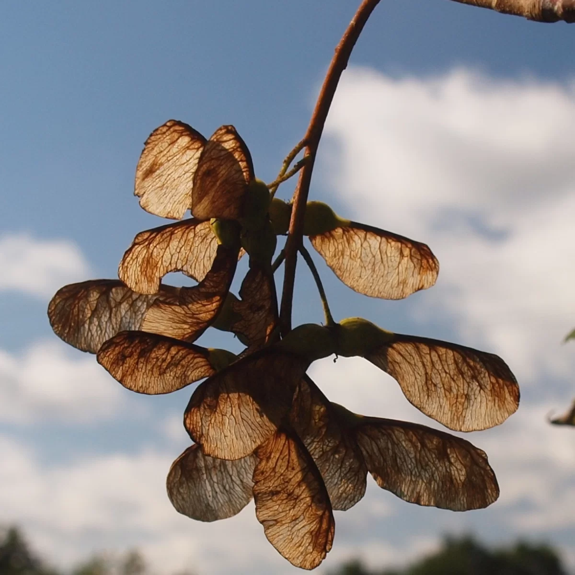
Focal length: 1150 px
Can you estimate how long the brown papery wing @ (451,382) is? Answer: ~1.2 inches.
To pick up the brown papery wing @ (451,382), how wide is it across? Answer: ~0.6 inches.
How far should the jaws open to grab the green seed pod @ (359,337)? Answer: ~0.3 inches.
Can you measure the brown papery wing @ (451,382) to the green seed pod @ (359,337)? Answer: ~0.8 inches.
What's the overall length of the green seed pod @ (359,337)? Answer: ~0.5 inches.
